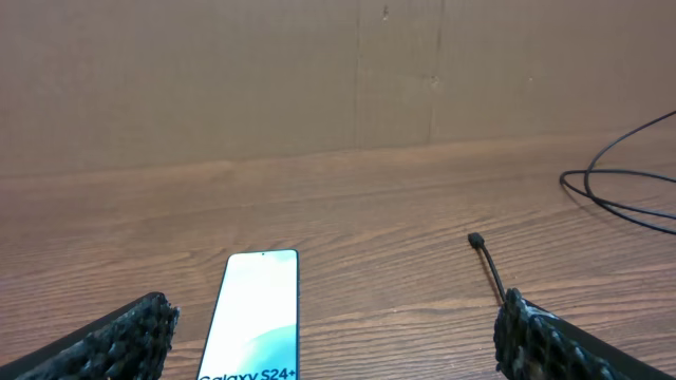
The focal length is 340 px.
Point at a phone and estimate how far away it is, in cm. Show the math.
Position in the image: (259, 310)
Edges: (213, 314), (299, 314)
Apparent size = 299 - 213 = 86 px
Real size: about 7.5 cm
Depth = focal length * real size / apparent size = 340 * 7.5 / 86 = 29.7 cm
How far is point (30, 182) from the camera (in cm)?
54.6
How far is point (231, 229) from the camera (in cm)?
42.6
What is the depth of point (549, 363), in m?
0.076
